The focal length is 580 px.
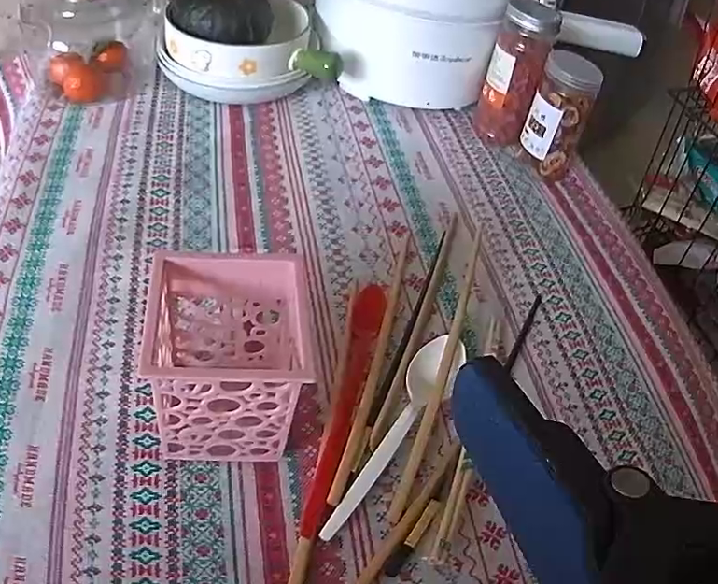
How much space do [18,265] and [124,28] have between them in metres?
0.307

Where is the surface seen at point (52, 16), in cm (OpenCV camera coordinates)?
(-28.9, -26.4, 44.7)

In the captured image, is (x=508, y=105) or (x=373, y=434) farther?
(x=508, y=105)

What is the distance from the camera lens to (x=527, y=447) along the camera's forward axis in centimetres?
9.3

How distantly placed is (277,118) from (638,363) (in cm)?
40.6

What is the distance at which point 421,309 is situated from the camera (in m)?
0.416

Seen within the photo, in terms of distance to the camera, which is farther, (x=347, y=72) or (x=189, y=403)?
(x=347, y=72)

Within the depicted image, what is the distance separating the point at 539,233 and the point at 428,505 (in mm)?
284

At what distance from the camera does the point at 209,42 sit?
491 mm

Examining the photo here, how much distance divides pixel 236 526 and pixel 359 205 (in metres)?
0.289

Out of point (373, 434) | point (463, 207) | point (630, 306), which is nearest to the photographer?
point (373, 434)

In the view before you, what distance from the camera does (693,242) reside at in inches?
24.55

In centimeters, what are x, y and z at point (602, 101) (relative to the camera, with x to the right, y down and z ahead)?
(53.6, -37.2, 109.6)

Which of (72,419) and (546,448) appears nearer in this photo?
(546,448)

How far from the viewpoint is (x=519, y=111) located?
0.555 m

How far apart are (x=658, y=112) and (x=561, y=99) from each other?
1273mm

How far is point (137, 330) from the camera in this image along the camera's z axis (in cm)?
36.5

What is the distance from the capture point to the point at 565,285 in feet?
1.541

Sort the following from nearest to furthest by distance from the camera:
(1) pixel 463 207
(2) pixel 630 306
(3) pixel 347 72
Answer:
(2) pixel 630 306
(1) pixel 463 207
(3) pixel 347 72

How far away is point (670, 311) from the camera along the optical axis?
47.1cm

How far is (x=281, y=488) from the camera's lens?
1.036 feet

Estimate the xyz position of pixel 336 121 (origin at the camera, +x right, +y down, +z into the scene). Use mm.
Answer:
(-20, -173, 566)

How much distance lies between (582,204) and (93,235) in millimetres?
460
